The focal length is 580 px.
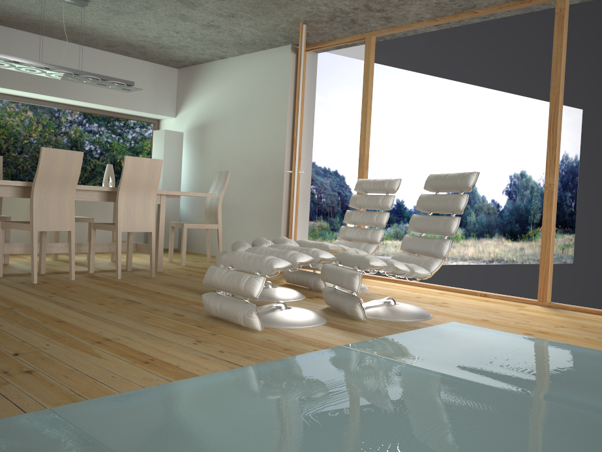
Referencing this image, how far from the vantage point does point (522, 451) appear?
5.58 ft

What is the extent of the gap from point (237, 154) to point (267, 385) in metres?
5.01

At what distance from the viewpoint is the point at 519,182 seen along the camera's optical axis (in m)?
4.67

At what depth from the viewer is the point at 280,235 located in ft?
21.0

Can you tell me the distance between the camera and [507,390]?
2.29 m

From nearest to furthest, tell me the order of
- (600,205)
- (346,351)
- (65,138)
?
(346,351) → (600,205) → (65,138)

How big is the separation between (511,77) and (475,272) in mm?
1655

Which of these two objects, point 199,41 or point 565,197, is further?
point 199,41

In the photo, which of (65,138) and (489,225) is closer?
(489,225)

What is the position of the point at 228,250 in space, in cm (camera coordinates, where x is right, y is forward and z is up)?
(-88, 704, -29)

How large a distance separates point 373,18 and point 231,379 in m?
4.06

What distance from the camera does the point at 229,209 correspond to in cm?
704

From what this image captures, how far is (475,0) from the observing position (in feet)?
15.4

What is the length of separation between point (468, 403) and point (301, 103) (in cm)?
391

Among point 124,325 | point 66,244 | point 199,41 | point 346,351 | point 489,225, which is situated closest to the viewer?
point 346,351

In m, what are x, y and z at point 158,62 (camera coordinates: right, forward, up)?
(-1.86, 7.52, 2.13)

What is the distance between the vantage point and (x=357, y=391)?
2178 millimetres

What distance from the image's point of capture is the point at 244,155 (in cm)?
686

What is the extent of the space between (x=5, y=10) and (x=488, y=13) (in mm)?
4586

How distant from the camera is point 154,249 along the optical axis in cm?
503

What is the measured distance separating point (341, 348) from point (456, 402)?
0.81 meters

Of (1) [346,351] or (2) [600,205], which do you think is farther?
(2) [600,205]

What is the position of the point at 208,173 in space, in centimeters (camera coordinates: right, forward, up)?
(-117, 734, 66)
